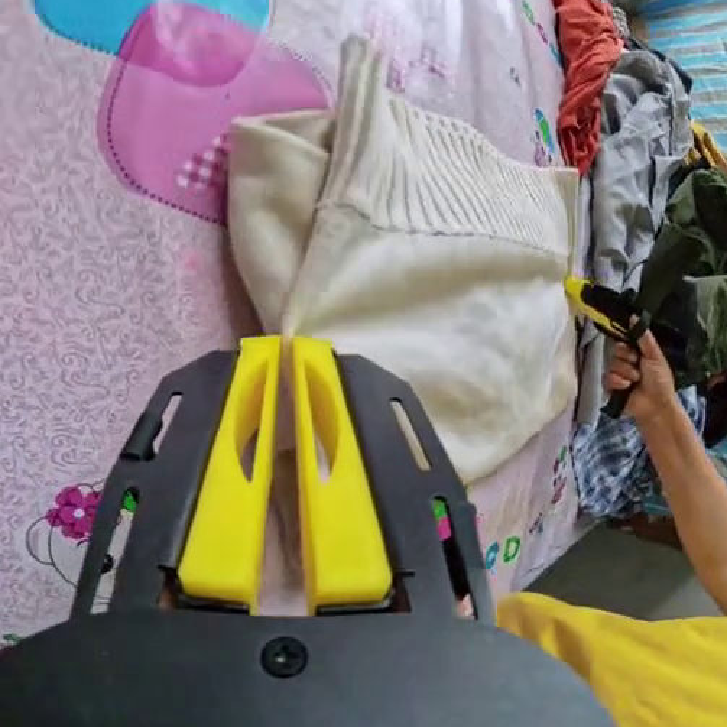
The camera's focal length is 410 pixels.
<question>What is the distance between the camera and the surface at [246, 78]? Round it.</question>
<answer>19 centimeters</answer>
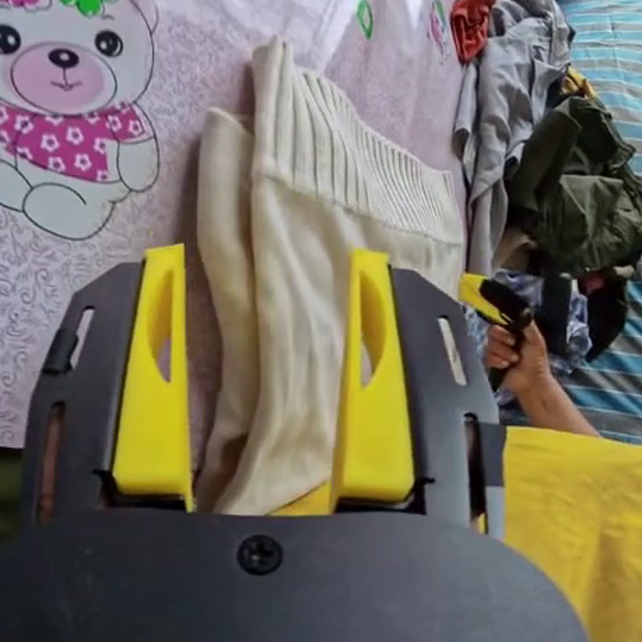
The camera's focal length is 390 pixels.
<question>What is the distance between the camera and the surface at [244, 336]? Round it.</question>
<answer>19 centimeters</answer>
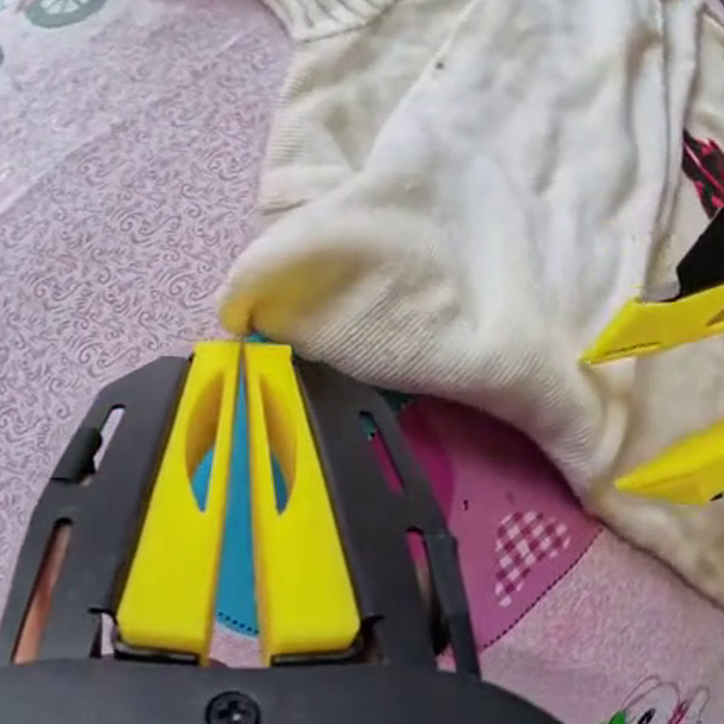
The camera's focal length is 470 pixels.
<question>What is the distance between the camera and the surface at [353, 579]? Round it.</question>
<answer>7 centimeters</answer>
